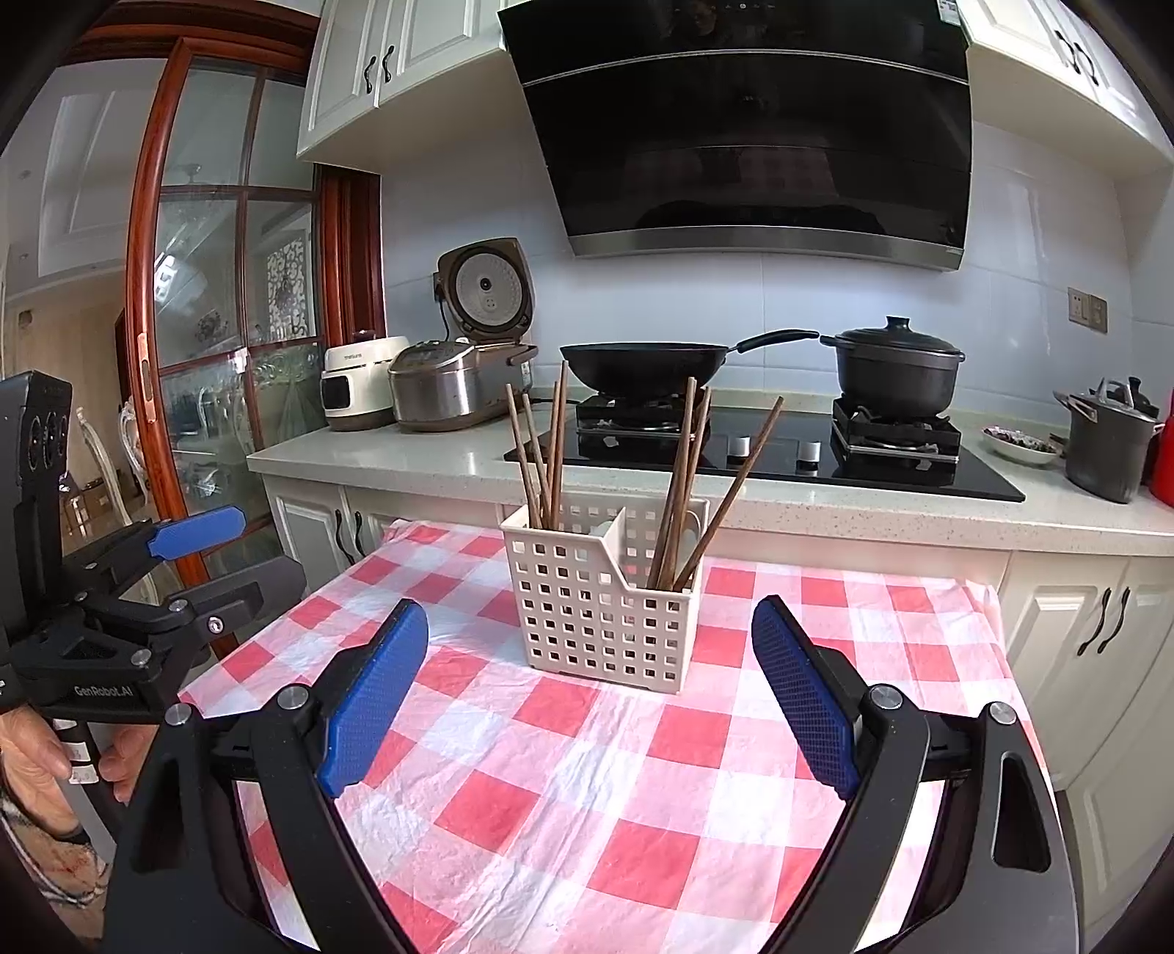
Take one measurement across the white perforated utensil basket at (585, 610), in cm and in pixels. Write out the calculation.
Actual size ≈ 16.1 cm
Opposite edges: (597, 678), (602, 495)
Size in the image = √((602 - 597)² + (678 - 495)²) = 183 px
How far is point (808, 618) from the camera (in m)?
0.425
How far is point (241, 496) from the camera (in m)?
1.083
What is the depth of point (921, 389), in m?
0.553
